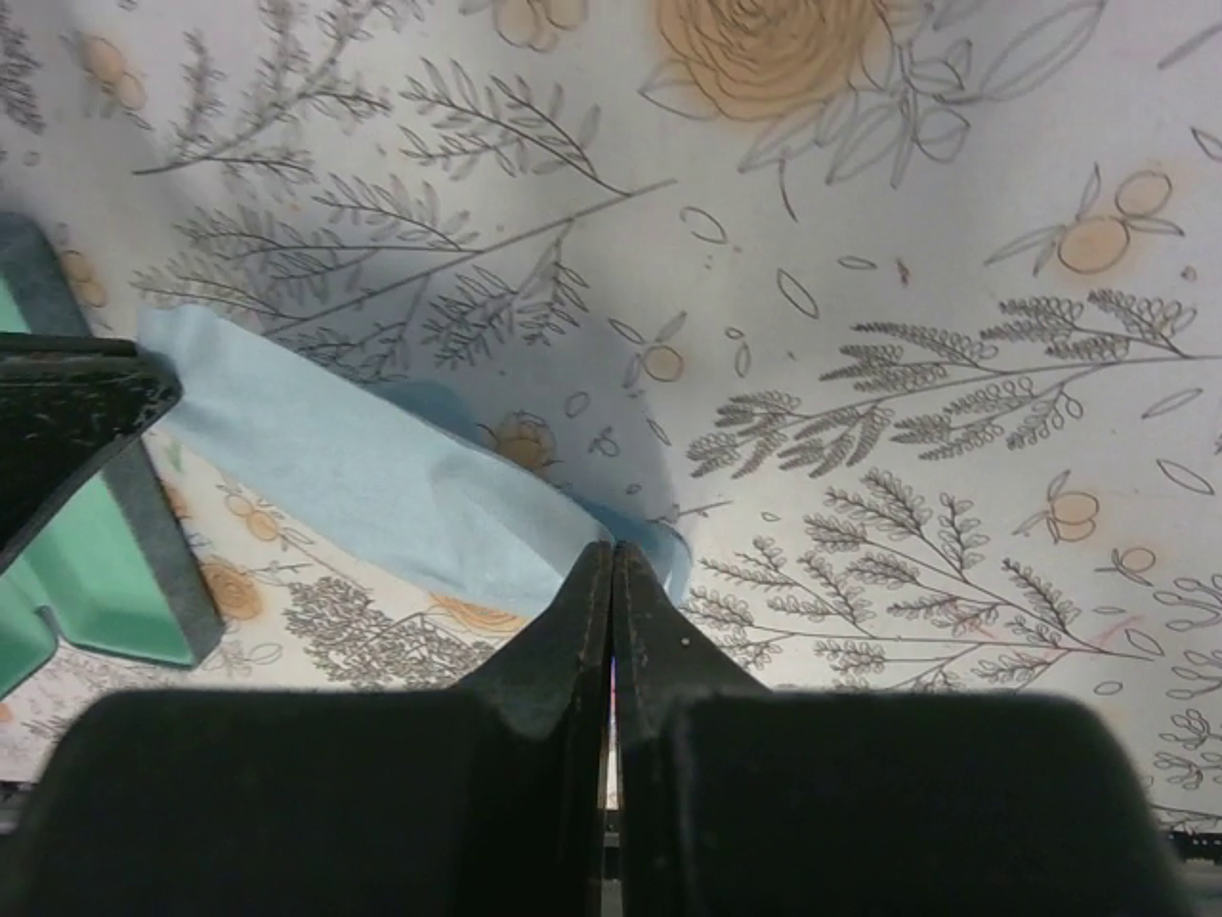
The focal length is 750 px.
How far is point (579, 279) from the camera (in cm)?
17.2
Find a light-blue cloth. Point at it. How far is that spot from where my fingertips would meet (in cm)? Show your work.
Where the fingertips would meet: at (609, 564), depth ≈ 14.9 cm
Light-blue cloth: at (422, 505), depth ≈ 16.8 cm
Forward = object depth - fingertip depth = 16.8 - 14.9 = 1.9 cm
Right of the fingertips ≈ -4.2 cm
Down from the fingertips ≈ -1.1 cm
Total distance = sqrt(forward^2 + right^2 + down^2) = sqrt(1.9^2 + (-4.2)^2 + (-1.1)^2) = 4.7 cm
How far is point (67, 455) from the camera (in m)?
0.152
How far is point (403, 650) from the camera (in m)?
0.260
